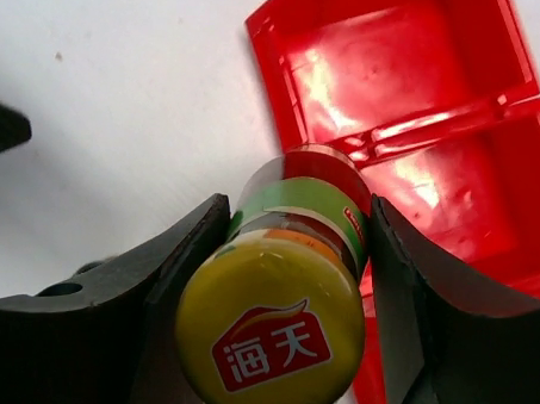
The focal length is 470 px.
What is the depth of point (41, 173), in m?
0.368
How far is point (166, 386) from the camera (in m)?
0.083
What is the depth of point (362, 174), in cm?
37.7
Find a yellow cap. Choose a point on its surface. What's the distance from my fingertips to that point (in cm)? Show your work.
Where the fingertips would meet: pixel (299, 208), depth: about 14.9 cm
Yellow cap: pixel (270, 316), depth: about 7.9 cm
Forward = object depth - fingertip depth = 7.9 - 14.9 = -7.0 cm
Right of the fingertips: about -0.2 cm
Down from the fingertips: about 1.1 cm
Straight-line distance = sqrt(forward^2 + right^2 + down^2) = sqrt((-7.0)^2 + (-0.2)^2 + 1.1^2) = 7.1 cm
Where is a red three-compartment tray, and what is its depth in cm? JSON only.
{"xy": [395, 62], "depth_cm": 38.7}
